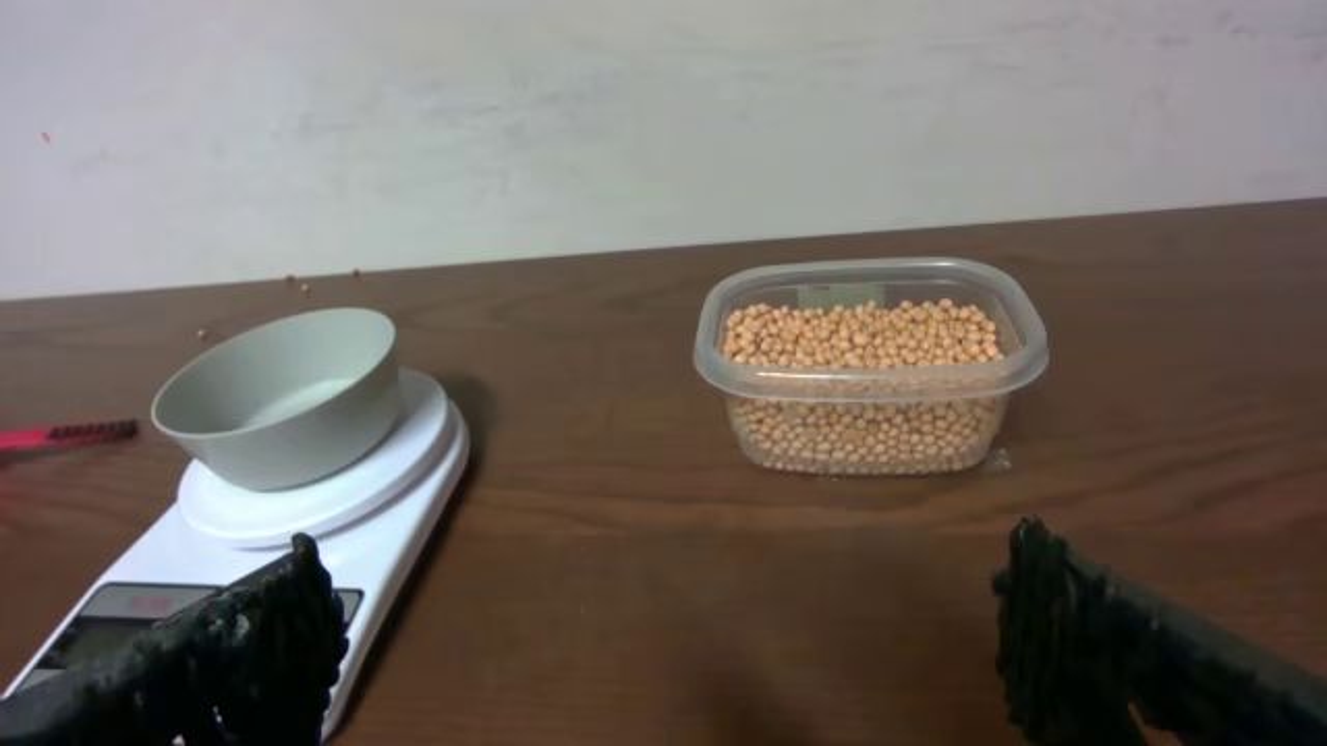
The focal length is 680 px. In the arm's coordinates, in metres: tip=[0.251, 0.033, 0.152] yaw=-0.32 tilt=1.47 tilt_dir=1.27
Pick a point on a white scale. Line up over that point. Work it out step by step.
White scale: at (370, 510)
Where the gripper would land: below the picture
Error right in the picture ≈ -0.161 m
Error up in the picture ≈ 0.180 m
Picture right, in the arm's axes = (cos(yaw), sin(yaw)) = (cos(-0.32), sin(-0.32)) = (0.949, -0.315)
Picture up, in the arm's axes = (-sin(yaw), cos(yaw)) = (0.315, 0.949)
Move = error right × picture right + error up × picture up = -0.161 × (0.949, -0.315) + 0.180 × (0.315, 0.949) = (-0.096, 0.222) m
New position = tip + move = (0.251, 0.033) + (-0.096, 0.222) = (0.155, 0.255) m
Length of the move = √((-0.096)² + 0.222²) = 0.242 m
Lined up before moving (within 0.02 m)? 0.242 ≥ 0.02, so no
